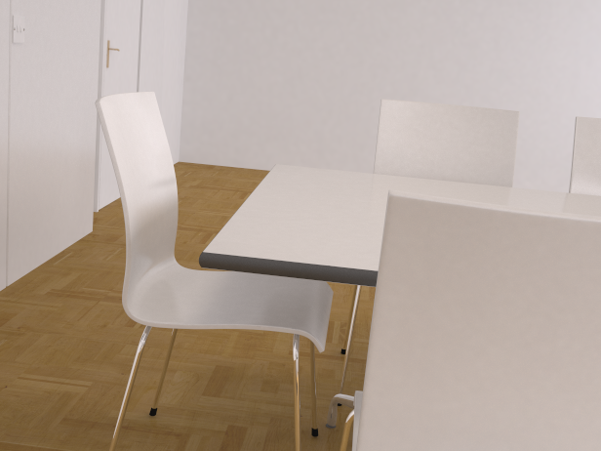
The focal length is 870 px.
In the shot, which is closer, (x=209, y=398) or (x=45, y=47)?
(x=209, y=398)

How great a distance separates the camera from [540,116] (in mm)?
7279

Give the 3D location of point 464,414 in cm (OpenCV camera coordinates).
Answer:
(21, 25, 113)

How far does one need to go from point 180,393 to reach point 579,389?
5.77 feet

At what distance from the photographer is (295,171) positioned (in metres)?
2.56

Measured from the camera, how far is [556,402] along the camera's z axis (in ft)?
3.65

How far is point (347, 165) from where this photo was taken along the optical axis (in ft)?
24.5

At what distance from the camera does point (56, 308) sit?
11.0 feet

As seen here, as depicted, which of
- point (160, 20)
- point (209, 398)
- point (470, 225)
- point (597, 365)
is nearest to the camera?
point (470, 225)

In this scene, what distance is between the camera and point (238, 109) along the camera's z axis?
746cm

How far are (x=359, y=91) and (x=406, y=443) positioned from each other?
6.36m

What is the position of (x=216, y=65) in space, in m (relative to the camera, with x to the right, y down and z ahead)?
(-0.72, -1.36, 7.40)

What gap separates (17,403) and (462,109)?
1.76 metres

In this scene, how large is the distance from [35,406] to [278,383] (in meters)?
0.78

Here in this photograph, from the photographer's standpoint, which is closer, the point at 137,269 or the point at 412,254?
the point at 412,254

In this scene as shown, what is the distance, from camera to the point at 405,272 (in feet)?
3.51

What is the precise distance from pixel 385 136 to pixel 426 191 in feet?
2.14

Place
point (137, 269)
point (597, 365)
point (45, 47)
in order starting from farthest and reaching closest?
1. point (45, 47)
2. point (137, 269)
3. point (597, 365)

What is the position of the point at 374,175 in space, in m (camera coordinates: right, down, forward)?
(0.22, -0.15, 2.63)

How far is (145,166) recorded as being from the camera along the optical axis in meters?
2.14

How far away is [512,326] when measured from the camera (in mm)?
1070

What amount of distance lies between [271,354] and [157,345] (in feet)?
1.35

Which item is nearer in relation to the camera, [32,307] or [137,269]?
[137,269]
